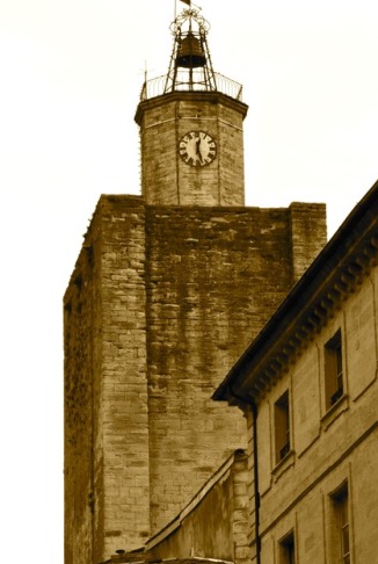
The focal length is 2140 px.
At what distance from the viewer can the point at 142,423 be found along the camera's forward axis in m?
61.5

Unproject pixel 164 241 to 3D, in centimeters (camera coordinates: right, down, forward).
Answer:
(-74, -119, 6383)

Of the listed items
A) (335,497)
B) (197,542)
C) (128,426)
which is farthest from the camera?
(128,426)

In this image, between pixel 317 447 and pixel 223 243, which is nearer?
pixel 317 447

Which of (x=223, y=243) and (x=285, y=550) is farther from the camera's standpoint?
(x=223, y=243)

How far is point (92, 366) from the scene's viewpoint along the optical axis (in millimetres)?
64138

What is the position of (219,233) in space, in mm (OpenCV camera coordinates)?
(922, -1444, 64127)

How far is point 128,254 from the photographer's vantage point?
63.4m

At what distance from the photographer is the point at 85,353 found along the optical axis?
65829 millimetres

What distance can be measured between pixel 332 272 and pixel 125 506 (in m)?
28.7

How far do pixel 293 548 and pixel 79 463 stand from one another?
31.0 metres

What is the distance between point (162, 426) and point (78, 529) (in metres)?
5.76

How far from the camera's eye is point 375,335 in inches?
1237

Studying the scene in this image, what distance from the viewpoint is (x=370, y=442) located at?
102ft

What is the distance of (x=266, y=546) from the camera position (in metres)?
36.8

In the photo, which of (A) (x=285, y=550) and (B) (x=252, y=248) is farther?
(B) (x=252, y=248)

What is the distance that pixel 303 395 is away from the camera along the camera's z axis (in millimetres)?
35197

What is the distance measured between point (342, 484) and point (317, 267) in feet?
11.3

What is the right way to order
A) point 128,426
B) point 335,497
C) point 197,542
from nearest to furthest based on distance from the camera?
point 335,497, point 197,542, point 128,426

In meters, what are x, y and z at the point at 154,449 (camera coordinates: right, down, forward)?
(-0.98, 4.81, 61.30)

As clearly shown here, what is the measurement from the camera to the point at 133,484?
2392 inches

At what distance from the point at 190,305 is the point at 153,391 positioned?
2841 mm

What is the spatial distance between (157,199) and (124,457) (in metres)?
10.7
